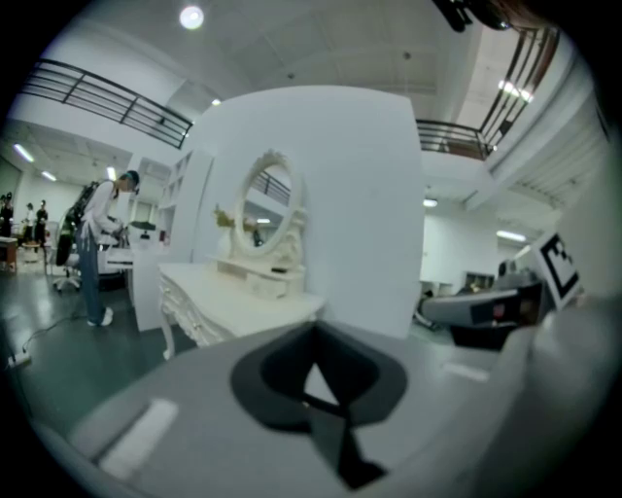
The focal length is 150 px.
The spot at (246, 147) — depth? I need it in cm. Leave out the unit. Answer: 112.0
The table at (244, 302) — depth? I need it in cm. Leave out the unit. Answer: 46.6
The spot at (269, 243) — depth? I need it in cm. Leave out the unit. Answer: 78.9
